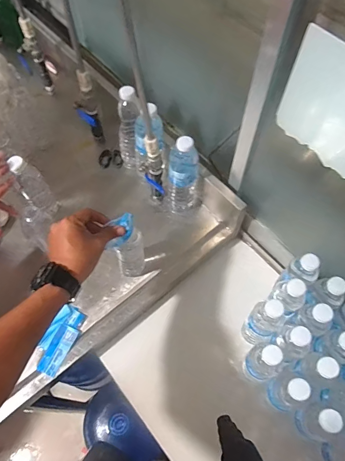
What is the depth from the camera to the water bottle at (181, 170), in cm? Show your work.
Edges: (182, 135), (182, 214)
Actual size parallel to the image plane ≈ 17.1 cm
Size in pixels = 214 - 135 = 79 px
Focal length ≈ 350 px
Depth = focal length × actual size / size in pixels = 350 × 17.1 / 79 = 75.8 cm
